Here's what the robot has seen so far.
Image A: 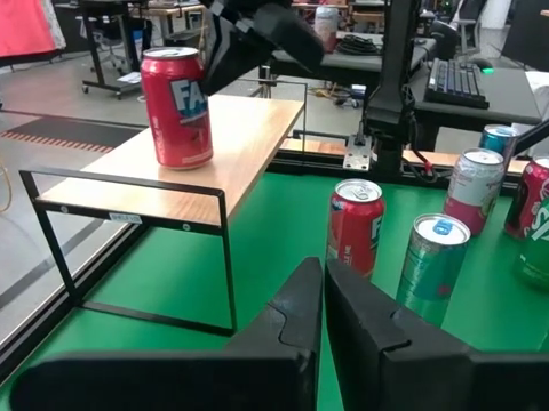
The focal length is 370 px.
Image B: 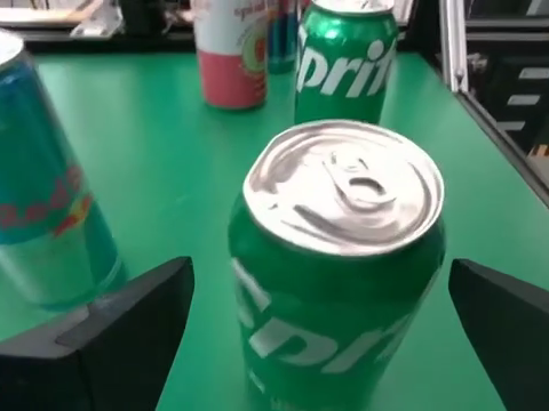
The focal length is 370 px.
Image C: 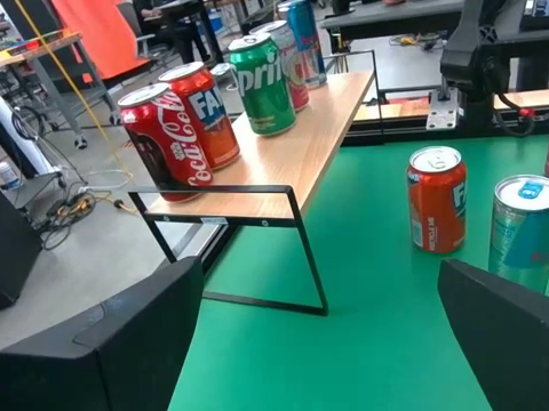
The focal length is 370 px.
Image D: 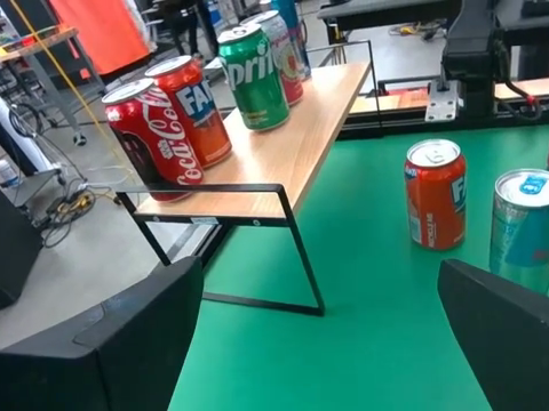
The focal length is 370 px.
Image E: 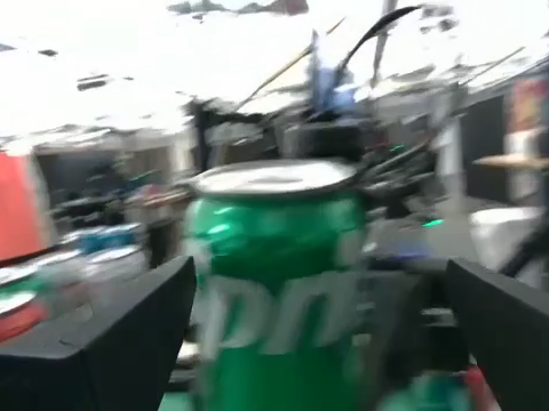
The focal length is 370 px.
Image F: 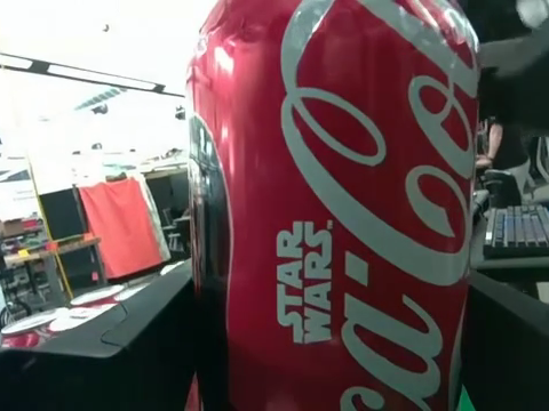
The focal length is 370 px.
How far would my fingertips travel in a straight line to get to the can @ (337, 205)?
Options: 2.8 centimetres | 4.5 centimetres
4.5 centimetres
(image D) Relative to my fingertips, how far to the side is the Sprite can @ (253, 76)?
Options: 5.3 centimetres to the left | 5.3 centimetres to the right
5.3 centimetres to the left
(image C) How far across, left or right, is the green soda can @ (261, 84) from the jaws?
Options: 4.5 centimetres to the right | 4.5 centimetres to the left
4.5 centimetres to the left
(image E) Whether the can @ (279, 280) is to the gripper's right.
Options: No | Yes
No
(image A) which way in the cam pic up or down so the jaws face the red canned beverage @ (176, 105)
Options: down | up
up
